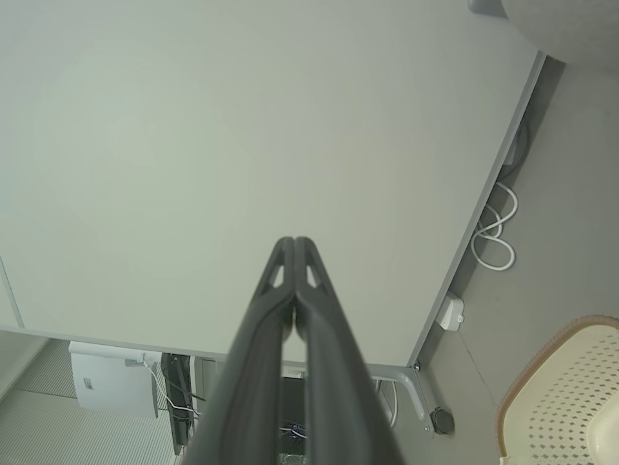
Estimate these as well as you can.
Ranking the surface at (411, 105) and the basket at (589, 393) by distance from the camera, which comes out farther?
The surface at (411, 105)
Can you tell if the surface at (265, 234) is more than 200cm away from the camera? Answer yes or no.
No
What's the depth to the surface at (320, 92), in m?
Approx. 0.612m
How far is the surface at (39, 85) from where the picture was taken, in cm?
Approx. 57.8cm
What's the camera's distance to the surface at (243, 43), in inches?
Approx. 22.3in
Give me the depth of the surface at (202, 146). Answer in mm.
Approx. 653mm
